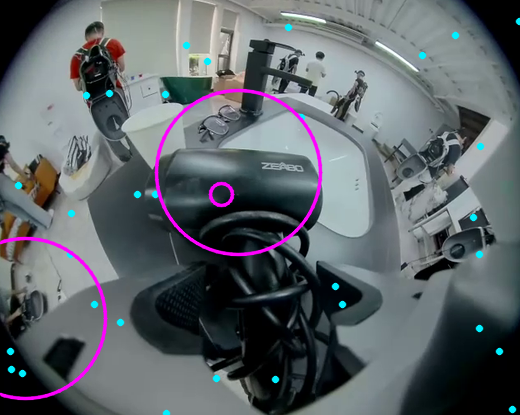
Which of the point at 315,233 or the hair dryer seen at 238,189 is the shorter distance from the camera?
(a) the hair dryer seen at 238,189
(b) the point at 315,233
a
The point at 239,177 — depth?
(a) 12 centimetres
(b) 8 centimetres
b
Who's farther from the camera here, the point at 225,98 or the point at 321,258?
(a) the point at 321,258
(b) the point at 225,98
b
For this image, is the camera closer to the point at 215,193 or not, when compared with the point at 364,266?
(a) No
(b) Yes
b
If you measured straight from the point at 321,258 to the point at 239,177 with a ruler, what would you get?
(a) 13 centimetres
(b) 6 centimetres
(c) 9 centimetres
a
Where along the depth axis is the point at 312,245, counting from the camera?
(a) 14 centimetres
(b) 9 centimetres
a
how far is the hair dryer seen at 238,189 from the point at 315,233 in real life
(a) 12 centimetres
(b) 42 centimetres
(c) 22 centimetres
a
